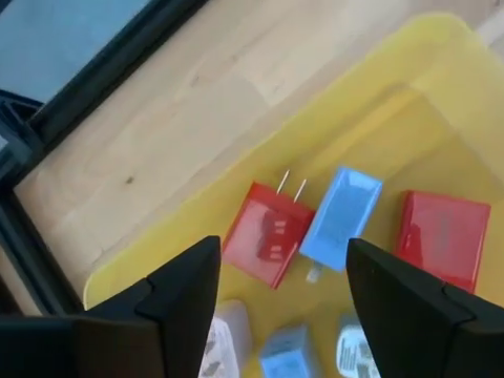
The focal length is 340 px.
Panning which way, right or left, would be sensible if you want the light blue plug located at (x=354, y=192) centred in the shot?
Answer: right
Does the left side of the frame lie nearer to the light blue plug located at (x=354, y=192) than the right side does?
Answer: no
